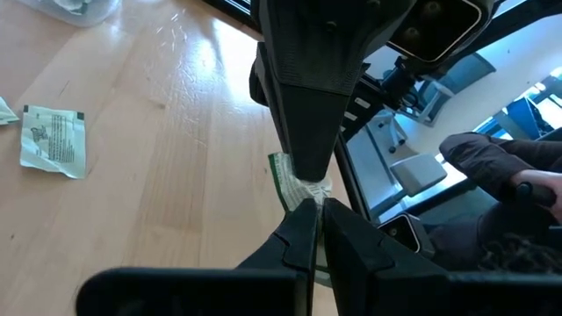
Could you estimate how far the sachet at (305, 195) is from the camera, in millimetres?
~108 mm

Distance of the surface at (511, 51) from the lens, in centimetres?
~222.4 cm

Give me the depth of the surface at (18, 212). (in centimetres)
~16.0 cm

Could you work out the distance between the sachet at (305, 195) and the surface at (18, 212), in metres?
~0.168 m

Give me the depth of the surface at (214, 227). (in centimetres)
~22.5 cm

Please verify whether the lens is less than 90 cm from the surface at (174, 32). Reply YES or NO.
YES

